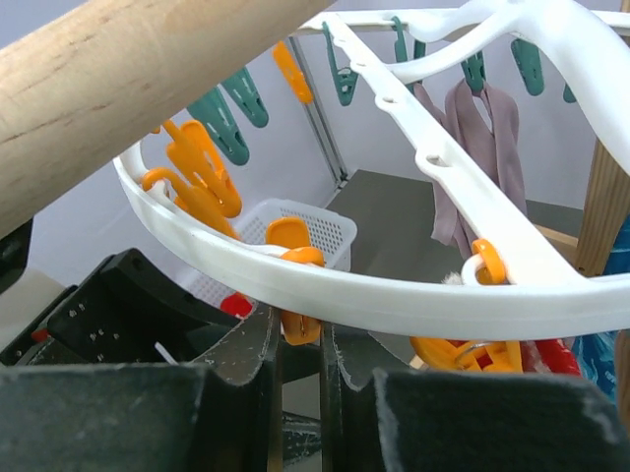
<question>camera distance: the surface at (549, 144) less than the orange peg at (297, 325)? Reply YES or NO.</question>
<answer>NO</answer>
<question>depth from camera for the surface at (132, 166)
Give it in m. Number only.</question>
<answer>0.148</answer>
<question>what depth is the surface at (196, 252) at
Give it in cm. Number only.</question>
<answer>11.7</answer>
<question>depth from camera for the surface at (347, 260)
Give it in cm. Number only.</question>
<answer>70.2</answer>
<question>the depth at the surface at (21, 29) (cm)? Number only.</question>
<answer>47.6</answer>
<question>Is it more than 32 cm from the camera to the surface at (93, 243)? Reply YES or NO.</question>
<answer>YES</answer>
